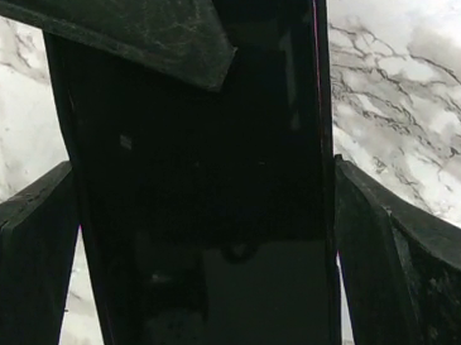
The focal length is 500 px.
How far from the tips of my gripper is the phone near (205,187)? Answer: 0.7 cm
